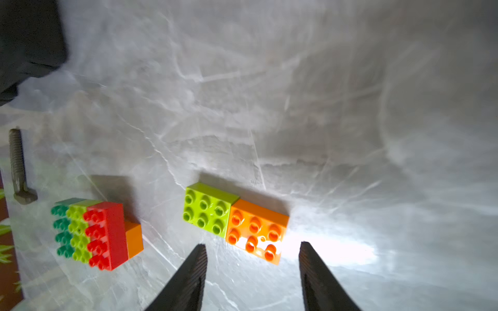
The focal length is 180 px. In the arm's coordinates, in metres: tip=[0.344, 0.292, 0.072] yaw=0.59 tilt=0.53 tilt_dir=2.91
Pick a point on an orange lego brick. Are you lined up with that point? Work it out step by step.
Orange lego brick: pixel (256, 229)
Going straight down, the gripper lands at: (271, 217)
Offset right in the image ≈ -0.012 m
Offset up in the image ≈ -0.010 m
Image right, in the arm's axes = (cos(yaw), sin(yaw)) = (cos(0.59), sin(0.59)) = (0.831, 0.556)
Image up, in the arm's axes = (-sin(yaw), cos(yaw)) = (-0.556, 0.831)
Move = offset right × image right + offset up × image up = -0.012 × (0.831, 0.556) + (-0.010) × (-0.556, 0.831) = (-0.004, -0.015) m
Target = tip + move = (0.344, 0.292) + (-0.004, -0.015) = (0.340, 0.277) m
Length of the move = √((-0.004)² + (-0.015)²) = 0.016 m
Lined up (within 0.02 m)? 0.016 < 0.02, so yes
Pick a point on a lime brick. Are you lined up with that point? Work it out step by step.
Lime brick: pixel (208, 202)
Going straight down, the gripper lands at: (271, 217)
Offset right in the image ≈ -0.055 m
Offset up in the image ≈ 0.006 m
Image right, in the arm's axes = (cos(yaw), sin(yaw)) = (cos(0.59), sin(0.59)) = (0.831, 0.556)
Image up, in the arm's axes = (-sin(yaw), cos(yaw)) = (-0.556, 0.831)
Move = offset right × image right + offset up × image up = -0.055 × (0.831, 0.556) + 0.006 × (-0.556, 0.831) = (-0.049, -0.026) m
Target = tip + move = (0.344, 0.292) + (-0.049, -0.026) = (0.295, 0.266) m
Length of the move = √((-0.049)² + (-0.026)²) = 0.055 m
Lined up (within 0.02 m)? 0.055 ≥ 0.02, so no
